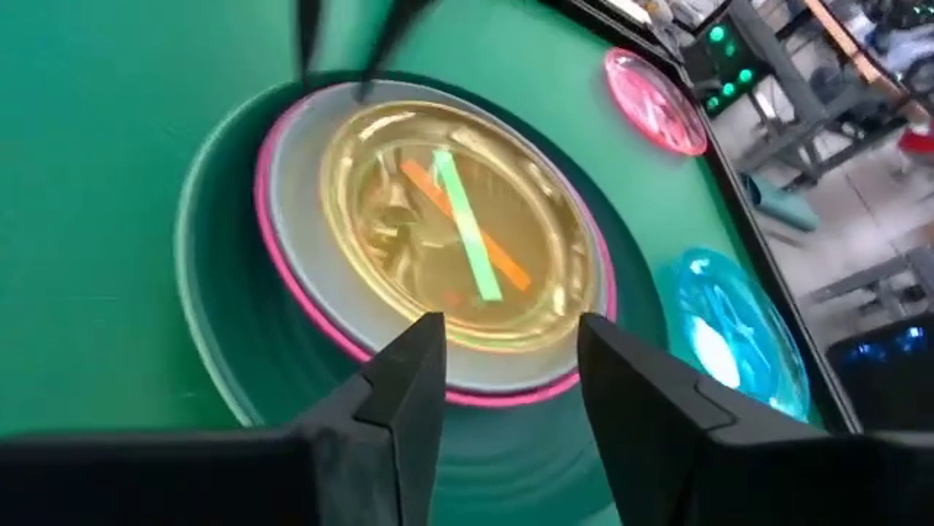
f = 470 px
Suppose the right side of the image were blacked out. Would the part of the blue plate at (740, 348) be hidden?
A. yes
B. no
A

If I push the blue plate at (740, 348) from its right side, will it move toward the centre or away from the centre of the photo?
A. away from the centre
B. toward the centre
B

